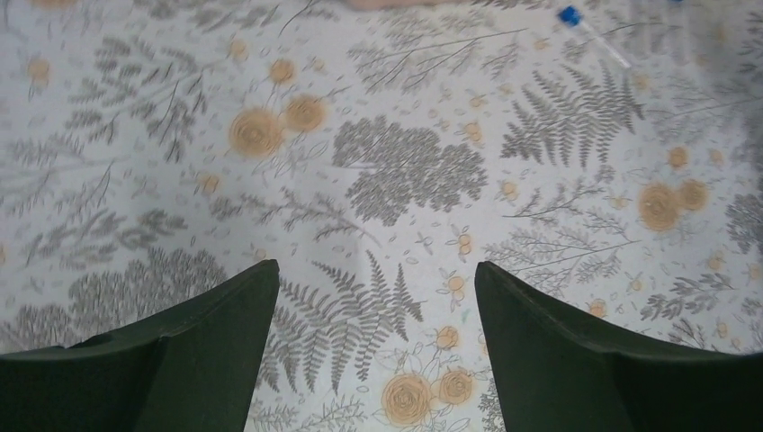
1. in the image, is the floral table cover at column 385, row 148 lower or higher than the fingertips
Higher
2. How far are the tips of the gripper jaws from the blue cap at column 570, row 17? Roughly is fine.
340 mm
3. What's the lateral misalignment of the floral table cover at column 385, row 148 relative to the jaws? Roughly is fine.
Right: 4 mm
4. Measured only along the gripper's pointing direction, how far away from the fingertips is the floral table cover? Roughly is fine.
168 mm
